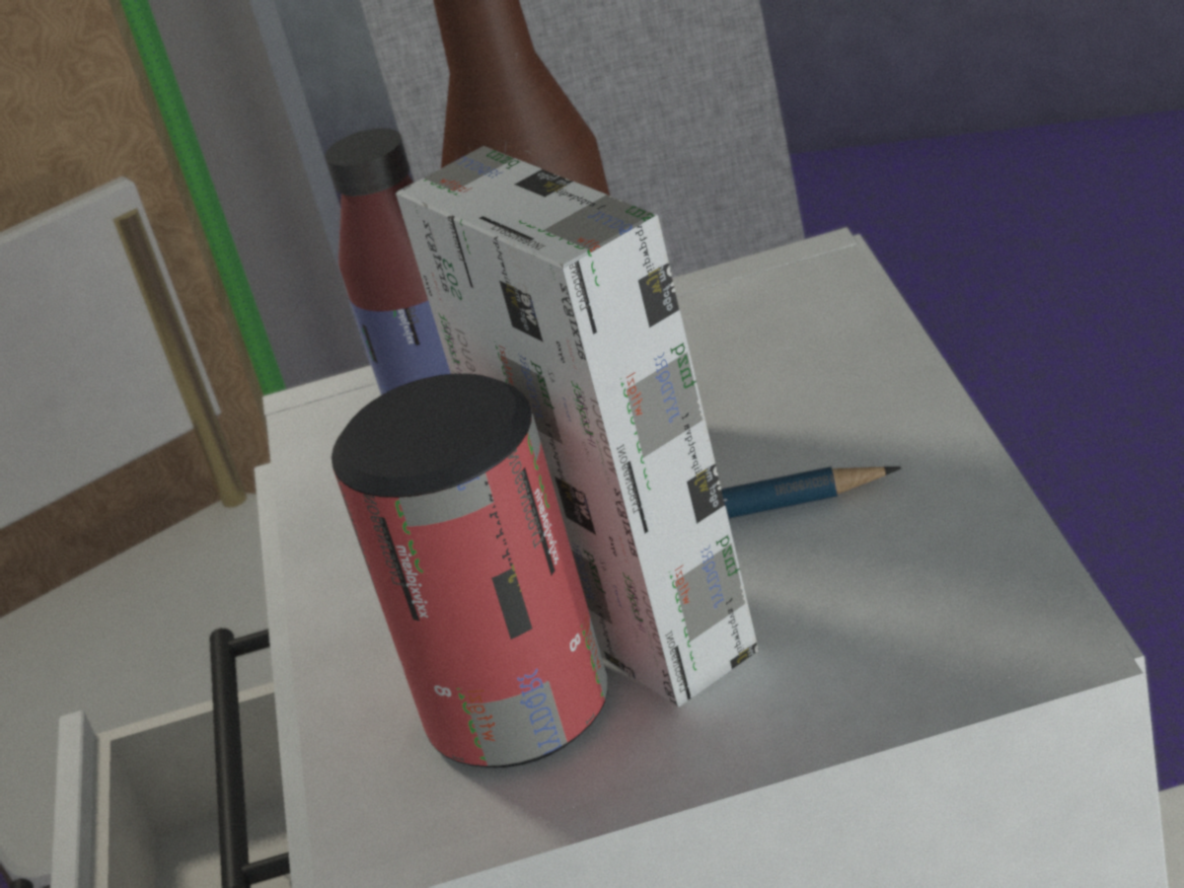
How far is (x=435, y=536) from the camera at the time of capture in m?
0.664

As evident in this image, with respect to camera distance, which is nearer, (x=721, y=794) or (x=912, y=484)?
(x=721, y=794)

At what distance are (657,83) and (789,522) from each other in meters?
1.577

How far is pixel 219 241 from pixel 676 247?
0.522m

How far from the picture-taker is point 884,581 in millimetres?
759

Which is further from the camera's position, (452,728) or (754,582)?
(754,582)

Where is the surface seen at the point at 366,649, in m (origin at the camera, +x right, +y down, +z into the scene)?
(-0.084, 0.077, 0.794)

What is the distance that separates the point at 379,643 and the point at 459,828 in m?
0.113

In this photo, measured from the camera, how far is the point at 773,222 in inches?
95.77

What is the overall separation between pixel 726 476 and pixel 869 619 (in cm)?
11.3

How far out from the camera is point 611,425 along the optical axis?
0.665 metres

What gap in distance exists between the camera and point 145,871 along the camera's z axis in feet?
3.285

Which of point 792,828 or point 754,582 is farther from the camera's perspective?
point 754,582

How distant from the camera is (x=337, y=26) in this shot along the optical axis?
3.786 m

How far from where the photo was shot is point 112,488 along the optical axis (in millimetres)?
2473

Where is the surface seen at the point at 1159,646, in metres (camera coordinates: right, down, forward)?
(0.664, 0.237, 2.498)

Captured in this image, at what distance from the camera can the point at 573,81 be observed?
7.554 ft

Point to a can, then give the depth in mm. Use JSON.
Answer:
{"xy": [473, 567], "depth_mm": 671}
